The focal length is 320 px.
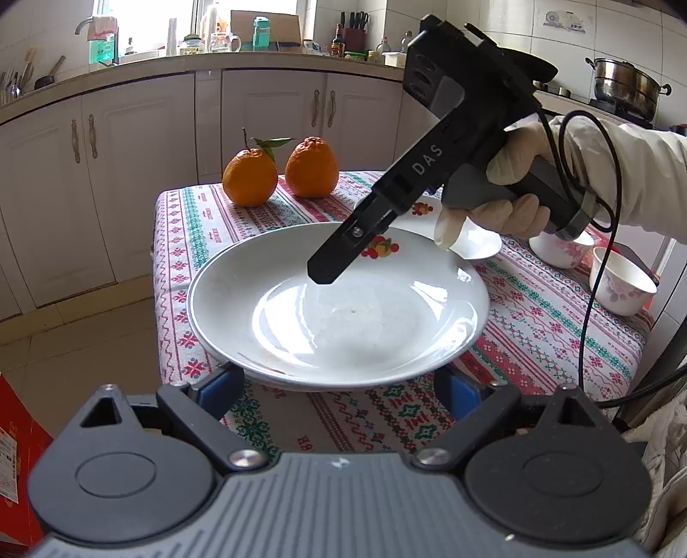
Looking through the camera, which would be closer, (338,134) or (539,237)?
(539,237)

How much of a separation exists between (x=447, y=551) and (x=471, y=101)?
0.20 metres

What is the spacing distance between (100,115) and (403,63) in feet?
3.79

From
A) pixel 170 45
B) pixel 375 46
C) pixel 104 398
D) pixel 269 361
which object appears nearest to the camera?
pixel 104 398

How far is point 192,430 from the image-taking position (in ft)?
0.22

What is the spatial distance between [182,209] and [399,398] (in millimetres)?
378

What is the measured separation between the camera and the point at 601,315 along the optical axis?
291 mm

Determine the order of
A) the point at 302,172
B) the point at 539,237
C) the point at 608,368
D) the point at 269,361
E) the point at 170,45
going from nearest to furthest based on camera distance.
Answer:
the point at 269,361 < the point at 608,368 < the point at 539,237 < the point at 302,172 < the point at 170,45

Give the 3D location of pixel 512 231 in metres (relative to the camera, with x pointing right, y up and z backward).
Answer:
(0.122, 0.040, -0.201)

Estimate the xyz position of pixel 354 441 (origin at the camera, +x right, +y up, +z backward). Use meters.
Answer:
(0.008, -0.086, -0.167)

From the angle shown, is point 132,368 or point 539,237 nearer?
point 539,237

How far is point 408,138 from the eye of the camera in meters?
1.23

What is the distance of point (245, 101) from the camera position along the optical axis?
34.91 inches

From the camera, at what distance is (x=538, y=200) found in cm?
18.8

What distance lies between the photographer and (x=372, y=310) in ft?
0.66

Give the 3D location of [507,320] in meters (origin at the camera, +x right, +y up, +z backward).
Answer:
(0.158, -0.030, -0.271)

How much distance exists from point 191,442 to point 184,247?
29.8 cm

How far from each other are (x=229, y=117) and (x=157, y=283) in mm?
856

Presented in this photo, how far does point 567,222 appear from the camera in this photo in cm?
18.8

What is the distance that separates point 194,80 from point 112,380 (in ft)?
3.15

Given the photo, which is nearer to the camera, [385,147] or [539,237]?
[539,237]

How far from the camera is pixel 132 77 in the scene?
24.50 inches

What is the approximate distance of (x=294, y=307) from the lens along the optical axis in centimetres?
19.6
